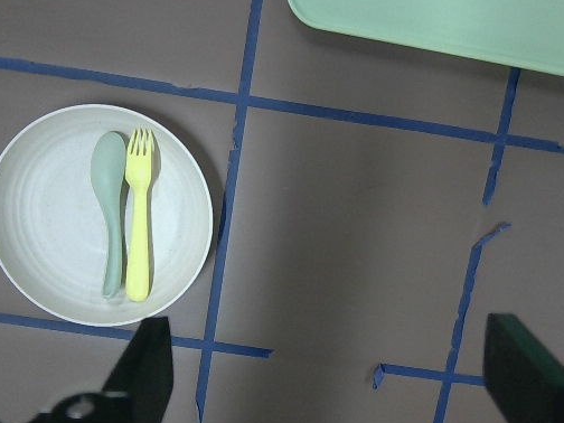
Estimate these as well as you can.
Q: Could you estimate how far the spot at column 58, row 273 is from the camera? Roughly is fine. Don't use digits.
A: fifty centimetres
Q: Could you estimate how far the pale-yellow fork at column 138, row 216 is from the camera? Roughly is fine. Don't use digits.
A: forty-seven centimetres
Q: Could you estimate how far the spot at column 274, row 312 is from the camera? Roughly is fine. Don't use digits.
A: fifty-one centimetres
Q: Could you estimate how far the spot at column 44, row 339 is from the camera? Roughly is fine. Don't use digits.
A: fifty-one centimetres
